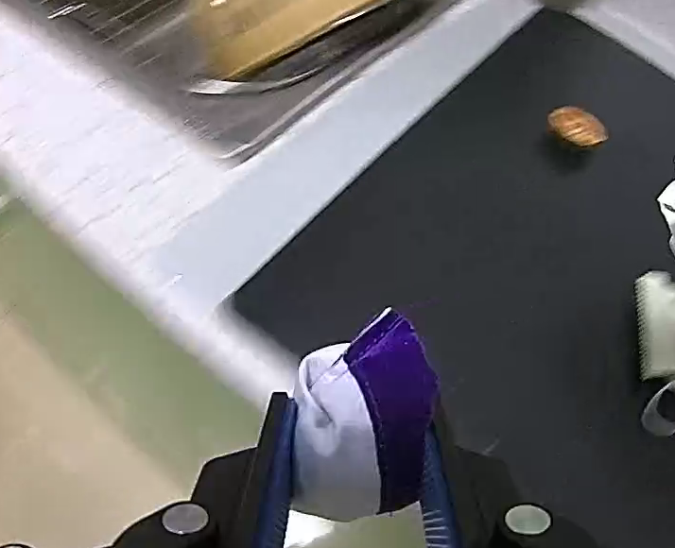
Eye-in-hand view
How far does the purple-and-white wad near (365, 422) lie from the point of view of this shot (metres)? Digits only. 0.108
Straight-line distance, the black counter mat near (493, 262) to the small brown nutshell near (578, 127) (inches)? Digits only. 5.3
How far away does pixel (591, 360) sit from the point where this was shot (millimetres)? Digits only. 289
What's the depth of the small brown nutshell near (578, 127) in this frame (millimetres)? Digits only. 367
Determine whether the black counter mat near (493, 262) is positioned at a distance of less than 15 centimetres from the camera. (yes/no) no
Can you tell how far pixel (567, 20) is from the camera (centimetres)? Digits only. 48.4
